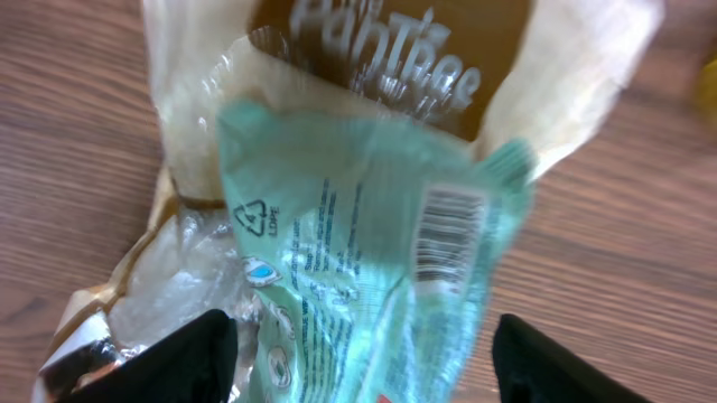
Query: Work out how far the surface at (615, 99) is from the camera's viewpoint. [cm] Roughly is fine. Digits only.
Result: 12
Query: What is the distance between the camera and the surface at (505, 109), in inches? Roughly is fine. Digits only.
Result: 5
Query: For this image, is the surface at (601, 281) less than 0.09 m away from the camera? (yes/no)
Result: no
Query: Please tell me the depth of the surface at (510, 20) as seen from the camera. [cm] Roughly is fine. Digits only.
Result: 12
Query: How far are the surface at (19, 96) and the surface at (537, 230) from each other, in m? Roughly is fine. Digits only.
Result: 0.20
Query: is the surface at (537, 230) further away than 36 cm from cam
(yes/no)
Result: no
